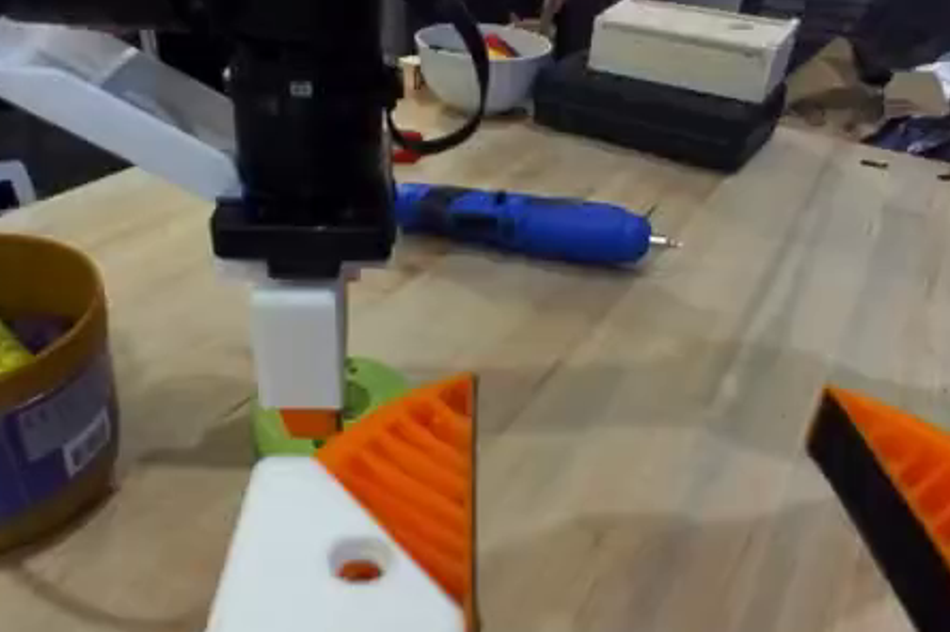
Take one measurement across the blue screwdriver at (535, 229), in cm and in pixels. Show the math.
Real size: about 4.3 cm
Edges: (532, 254), (540, 197)
Size in pixels = sqrt((540 - 532)^2 + (254 - 197)^2) = 58 px
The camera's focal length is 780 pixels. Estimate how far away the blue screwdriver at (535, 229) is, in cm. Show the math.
Depth = focal length * real size / size in pixels = 780 * 4.3 / 58 = 57.8 cm
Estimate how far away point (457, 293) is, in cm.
55.7
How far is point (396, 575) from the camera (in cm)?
13.2
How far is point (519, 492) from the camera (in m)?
0.400
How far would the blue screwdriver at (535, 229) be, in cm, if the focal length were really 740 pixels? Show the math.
Depth = focal length * real size / size in pixels = 740 * 4.3 / 58 = 54.9 cm
